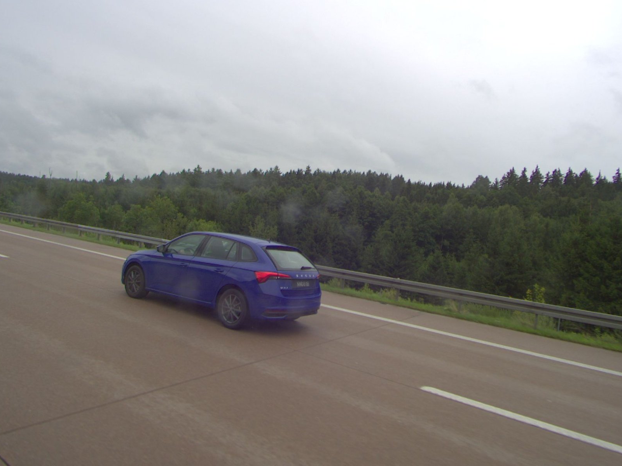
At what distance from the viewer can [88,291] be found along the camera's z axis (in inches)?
301

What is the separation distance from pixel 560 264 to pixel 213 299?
44.0m

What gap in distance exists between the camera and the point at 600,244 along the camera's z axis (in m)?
39.0

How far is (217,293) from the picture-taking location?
20.7ft

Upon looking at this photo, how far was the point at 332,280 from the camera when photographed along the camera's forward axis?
533 cm

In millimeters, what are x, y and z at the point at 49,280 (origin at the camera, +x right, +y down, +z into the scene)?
(-5521, 986, 8238)

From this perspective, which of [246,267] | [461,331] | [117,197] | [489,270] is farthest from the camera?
[117,197]

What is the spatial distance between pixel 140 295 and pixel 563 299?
42656mm

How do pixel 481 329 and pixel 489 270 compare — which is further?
pixel 489 270

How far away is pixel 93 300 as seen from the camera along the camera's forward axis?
684 cm

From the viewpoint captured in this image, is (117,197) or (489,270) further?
(117,197)

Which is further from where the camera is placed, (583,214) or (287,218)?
(287,218)

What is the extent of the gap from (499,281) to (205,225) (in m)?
41.8

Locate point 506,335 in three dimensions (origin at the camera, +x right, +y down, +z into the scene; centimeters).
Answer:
(451, 228, 868)

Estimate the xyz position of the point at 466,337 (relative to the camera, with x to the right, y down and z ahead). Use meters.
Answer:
(3.26, 2.12, 7.93)

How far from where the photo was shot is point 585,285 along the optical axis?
3630cm

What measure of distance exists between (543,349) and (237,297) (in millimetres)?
6265

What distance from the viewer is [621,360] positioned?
7.64 metres

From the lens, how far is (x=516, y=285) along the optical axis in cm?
4796

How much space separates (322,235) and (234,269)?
172 feet

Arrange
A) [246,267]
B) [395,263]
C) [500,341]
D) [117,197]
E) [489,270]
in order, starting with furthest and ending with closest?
[117,197] > [395,263] > [489,270] > [500,341] > [246,267]

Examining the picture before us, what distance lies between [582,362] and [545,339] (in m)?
2.02

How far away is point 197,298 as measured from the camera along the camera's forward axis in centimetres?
655
